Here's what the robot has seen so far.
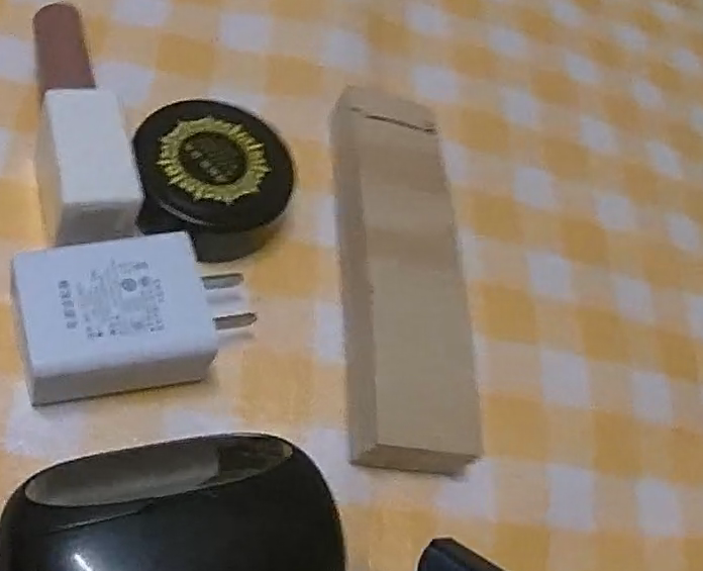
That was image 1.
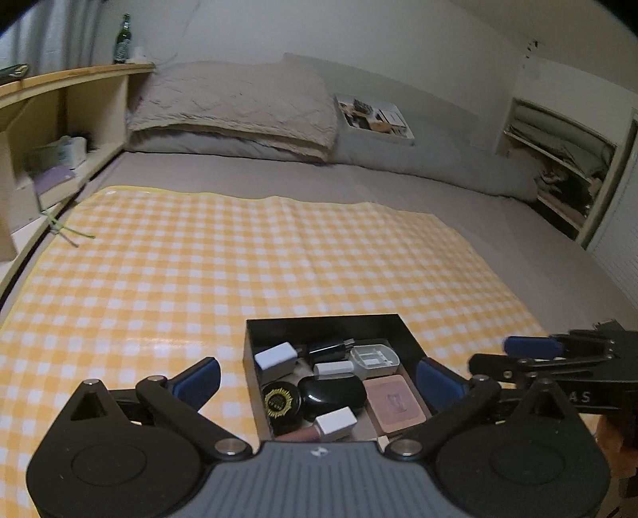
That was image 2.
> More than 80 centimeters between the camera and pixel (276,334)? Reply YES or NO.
NO
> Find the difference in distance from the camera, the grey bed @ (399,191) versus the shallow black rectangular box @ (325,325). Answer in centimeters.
About 63.0 centimeters
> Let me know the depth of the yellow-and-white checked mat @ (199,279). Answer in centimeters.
About 44.3 centimeters
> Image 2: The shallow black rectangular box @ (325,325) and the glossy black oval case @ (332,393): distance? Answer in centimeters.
About 8.5 centimeters
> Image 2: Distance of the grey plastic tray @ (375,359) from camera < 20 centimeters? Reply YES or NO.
NO
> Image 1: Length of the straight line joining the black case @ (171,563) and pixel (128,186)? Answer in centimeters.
About 9.5 centimeters
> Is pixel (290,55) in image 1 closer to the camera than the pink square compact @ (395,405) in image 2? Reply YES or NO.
YES
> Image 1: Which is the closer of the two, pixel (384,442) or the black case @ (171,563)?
The black case @ (171,563)
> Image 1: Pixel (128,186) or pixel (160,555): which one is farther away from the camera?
Pixel (128,186)
